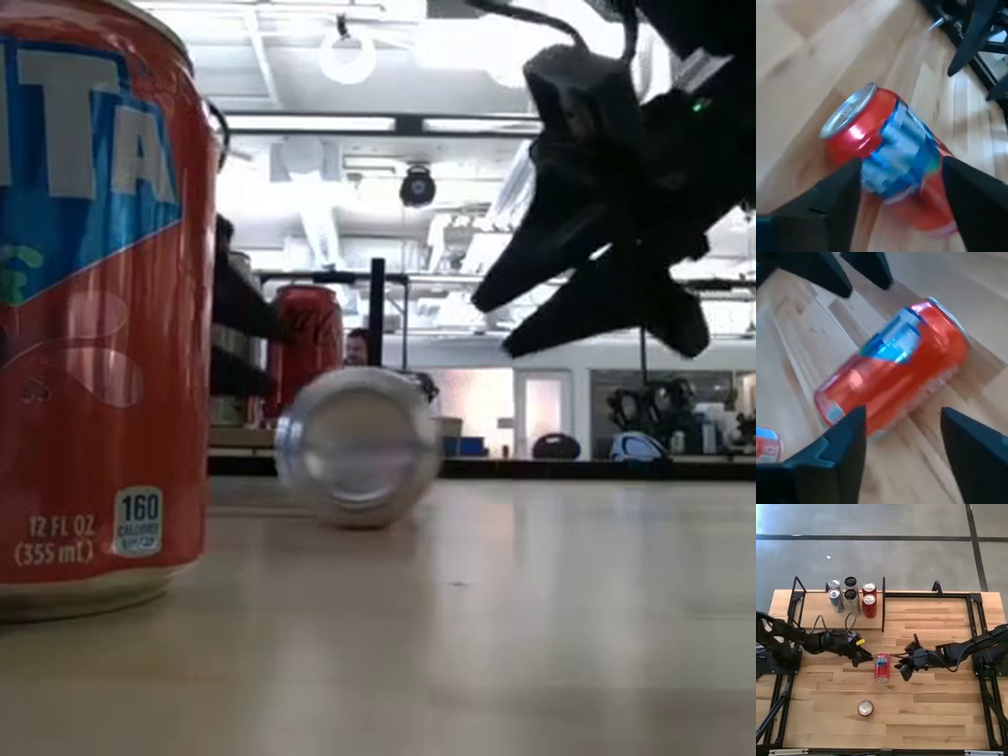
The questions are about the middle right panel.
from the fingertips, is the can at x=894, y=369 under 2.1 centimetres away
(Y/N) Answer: N
